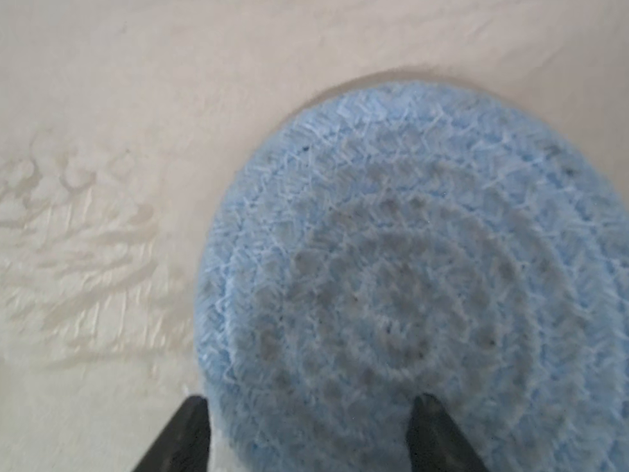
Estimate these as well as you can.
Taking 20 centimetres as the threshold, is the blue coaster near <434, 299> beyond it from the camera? no
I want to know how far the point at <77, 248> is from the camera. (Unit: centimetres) 13.2 centimetres
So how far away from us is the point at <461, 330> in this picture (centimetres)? 10.3 centimetres
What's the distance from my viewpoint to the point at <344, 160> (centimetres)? 10.7 centimetres
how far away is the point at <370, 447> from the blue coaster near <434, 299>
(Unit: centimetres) 3.6 centimetres
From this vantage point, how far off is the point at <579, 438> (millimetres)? 98 millimetres
